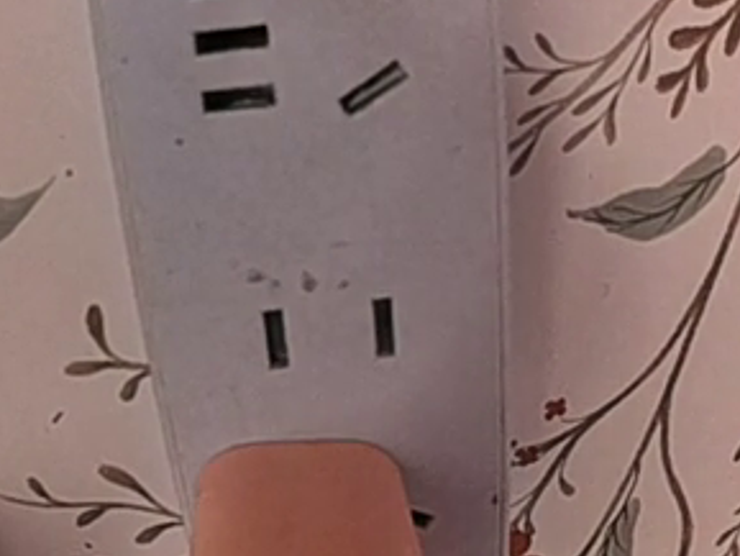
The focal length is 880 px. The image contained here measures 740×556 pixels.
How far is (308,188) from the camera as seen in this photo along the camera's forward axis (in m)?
0.095

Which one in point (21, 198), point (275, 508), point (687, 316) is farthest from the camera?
point (687, 316)

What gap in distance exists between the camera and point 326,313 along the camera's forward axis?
10.1cm

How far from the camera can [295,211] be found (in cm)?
9.6

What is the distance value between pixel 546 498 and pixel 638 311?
37mm

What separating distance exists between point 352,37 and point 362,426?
0.156 feet

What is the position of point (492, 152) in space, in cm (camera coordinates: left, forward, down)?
(-1.4, 9.5, -1.4)

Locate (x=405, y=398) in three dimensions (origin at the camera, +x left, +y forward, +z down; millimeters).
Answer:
(-4, 107, 15)

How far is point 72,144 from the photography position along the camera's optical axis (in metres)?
0.117

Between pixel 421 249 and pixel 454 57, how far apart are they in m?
0.022

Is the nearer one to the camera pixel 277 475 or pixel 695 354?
pixel 277 475

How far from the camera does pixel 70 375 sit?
0.130 meters

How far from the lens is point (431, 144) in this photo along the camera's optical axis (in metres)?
0.094

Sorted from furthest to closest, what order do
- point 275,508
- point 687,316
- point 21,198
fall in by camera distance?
point 687,316 > point 21,198 > point 275,508

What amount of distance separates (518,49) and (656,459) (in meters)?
0.078

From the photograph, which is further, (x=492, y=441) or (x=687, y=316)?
(x=687, y=316)

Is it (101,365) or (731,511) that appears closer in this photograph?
(101,365)

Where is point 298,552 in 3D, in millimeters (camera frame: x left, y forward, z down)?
(7, 88, 29)

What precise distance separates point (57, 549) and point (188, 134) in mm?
89

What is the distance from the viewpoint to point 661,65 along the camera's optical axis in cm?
12.2

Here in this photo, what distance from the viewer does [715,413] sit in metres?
0.148

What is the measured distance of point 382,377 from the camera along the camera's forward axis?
105 millimetres

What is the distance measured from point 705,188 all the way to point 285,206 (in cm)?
7.2
